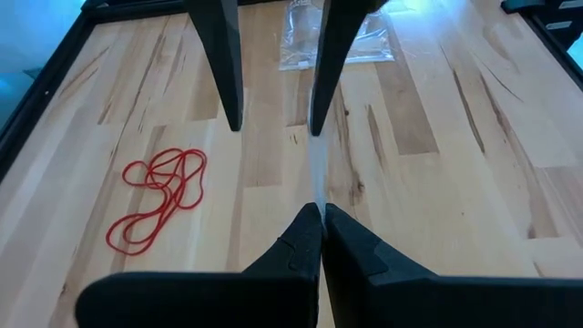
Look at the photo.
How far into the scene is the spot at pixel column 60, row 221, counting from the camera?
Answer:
Roughly 33.0 cm.
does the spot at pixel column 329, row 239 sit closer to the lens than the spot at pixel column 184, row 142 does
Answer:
Yep.
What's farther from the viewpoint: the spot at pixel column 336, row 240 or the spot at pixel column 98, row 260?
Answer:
The spot at pixel column 98, row 260.
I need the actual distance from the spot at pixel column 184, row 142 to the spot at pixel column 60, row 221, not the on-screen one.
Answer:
Roughly 16.2 cm.
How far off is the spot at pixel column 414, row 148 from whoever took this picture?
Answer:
Roughly 33.0 cm.
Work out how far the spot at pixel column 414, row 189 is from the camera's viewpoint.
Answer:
Roughly 30.3 cm.
